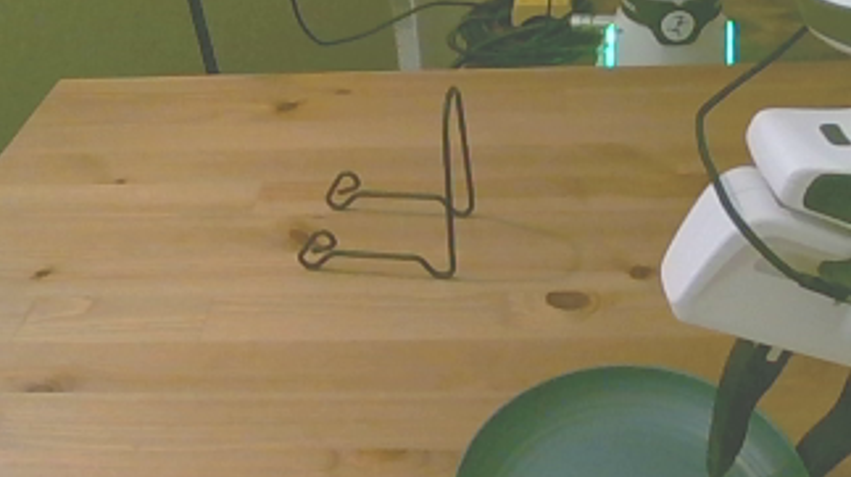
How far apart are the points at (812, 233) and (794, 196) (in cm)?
2.5
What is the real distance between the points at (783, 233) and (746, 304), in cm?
4.2
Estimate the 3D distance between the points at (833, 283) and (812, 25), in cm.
13.0
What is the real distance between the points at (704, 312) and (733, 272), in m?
0.03
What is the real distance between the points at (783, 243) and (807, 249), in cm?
1.2
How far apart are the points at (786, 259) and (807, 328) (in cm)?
4.0
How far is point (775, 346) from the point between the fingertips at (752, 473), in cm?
9.5
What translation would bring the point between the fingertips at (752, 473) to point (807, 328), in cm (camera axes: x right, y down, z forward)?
1.2, -9.1, -6.5
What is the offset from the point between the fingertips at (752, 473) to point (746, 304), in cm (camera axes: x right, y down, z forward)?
-1.9, -10.4, -7.3
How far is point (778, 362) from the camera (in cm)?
51.9
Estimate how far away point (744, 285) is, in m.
0.49
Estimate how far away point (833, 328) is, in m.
0.50
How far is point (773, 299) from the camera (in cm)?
49.3
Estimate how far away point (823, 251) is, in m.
0.49
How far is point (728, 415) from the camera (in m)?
0.53
